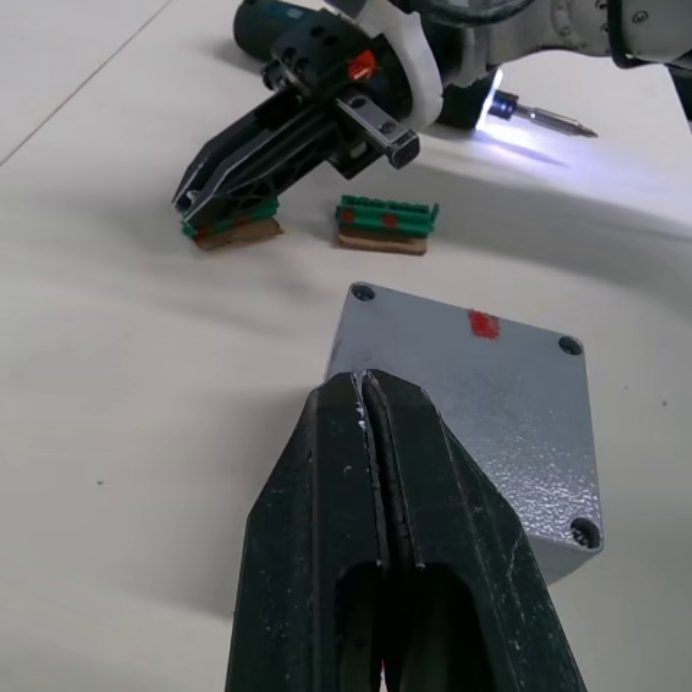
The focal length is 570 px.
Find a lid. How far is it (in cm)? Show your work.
Pixel: (475, 389)
Edges: (370, 284), (600, 496)
Span in the image = sqrt((600 - 370)^2 + (496 - 284)^2) = 313 px
Actual span ≈ 8.5 cm
Distance from the camera = focal length * actual span / span in the image = 570 * 8.5 / 313 = 15.5 cm
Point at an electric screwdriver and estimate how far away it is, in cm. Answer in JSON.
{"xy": [480, 108], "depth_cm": 32.5}
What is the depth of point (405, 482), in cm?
6.4
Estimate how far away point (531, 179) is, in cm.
31.6
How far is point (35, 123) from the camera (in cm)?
28.4
